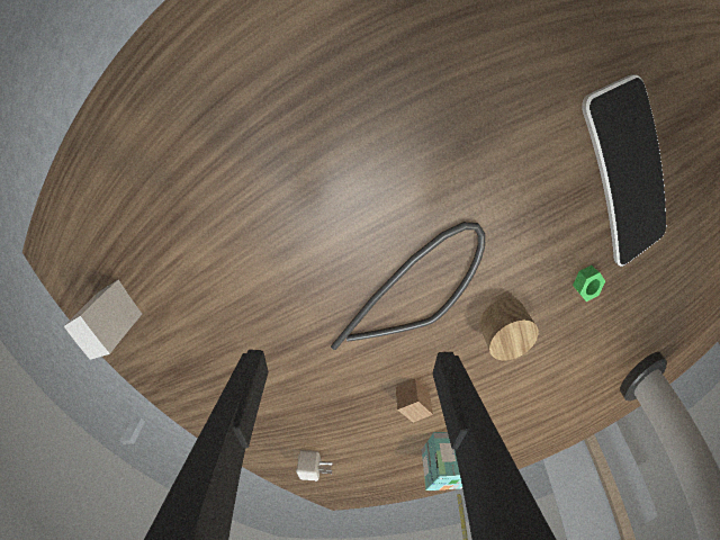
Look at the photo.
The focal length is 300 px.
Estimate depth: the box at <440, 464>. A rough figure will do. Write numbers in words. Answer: Two hundred eighty-eight millimetres.
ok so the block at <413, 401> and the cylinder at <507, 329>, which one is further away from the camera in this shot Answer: The block.
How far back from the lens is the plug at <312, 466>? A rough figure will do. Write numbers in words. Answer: Three hundred thirty-six millimetres.
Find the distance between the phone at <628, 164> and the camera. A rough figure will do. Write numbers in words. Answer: One hundred fifty-four millimetres.
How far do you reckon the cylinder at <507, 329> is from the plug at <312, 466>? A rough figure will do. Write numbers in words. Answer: Three hundred ten millimetres.
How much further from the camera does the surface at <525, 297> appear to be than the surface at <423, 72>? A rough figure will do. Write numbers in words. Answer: Seventy-seven millimetres.
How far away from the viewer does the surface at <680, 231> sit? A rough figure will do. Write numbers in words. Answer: One hundred eighty-two millimetres.
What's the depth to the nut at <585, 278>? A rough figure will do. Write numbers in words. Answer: Two hundred millimetres.
